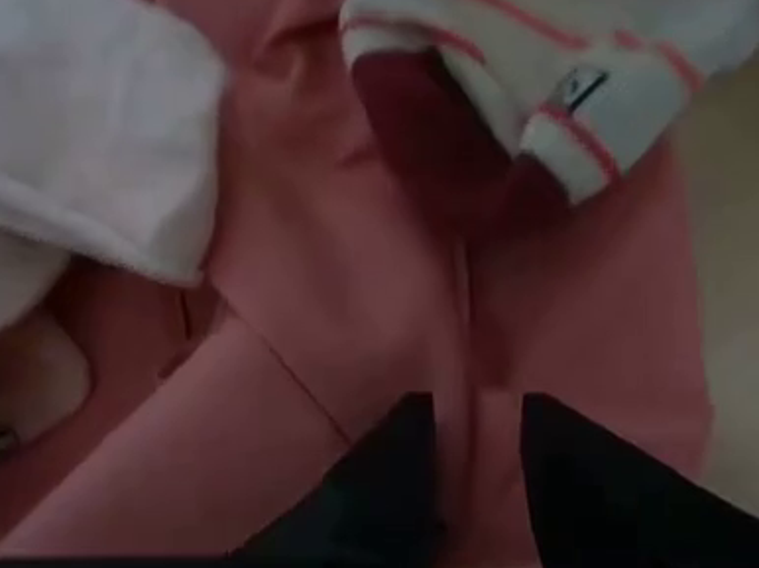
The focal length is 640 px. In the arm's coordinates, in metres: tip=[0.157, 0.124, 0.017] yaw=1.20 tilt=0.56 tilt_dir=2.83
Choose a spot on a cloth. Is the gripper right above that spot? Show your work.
Cloth: pixel (4, 97)
Where the gripper would land: (474, 427)
Offset right in the image ≈ -0.084 m
Offset up in the image ≈ 0.057 m
Image right, in the arm's axes = (cos(yaw), sin(yaw)) = (cos(1.20), sin(1.20)) = (0.362, 0.932)
Image up, in the arm's axes = (-sin(yaw), cos(yaw)) = (-0.932, 0.362)
Move = offset right * image right + offset up * image up = -0.084 * (0.362, 0.932) + 0.057 * (-0.932, 0.362) = (-0.084, -0.058) m
New position = tip + move = (0.157, 0.124) + (-0.084, -0.058) = (0.073, 0.066) m
Length of the move = sqrt((-0.084)^2 + (-0.058)^2) = 0.102 m
Lined up (within 0.02 m)? 0.102 >= 0.02, so no
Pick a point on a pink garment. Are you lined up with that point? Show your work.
Pink garment: pixel (366, 311)
Where the gripper would land: (474, 427)
Offset right in the image ≈ -0.021 m
Offset up in the image ≈ 0.022 m
Image right, in the arm's axes = (cos(yaw), sin(yaw)) = (cos(1.20), sin(1.20)) = (0.362, 0.932)
Image up, in the arm's axes = (-sin(yaw), cos(yaw)) = (-0.932, 0.362)
Move = offset right * image right + offset up * image up = -0.021 * (0.362, 0.932) + 0.022 * (-0.932, 0.362) = (-0.028, -0.012) m
New position = tip + move = (0.157, 0.124) + (-0.028, -0.012) = (0.129, 0.112) m
Length of the move = sqrt((-0.028)^2 + (-0.012)^2) = 0.030 m
Lined up (within 0.02 m)? 0.030 >= 0.02, so no
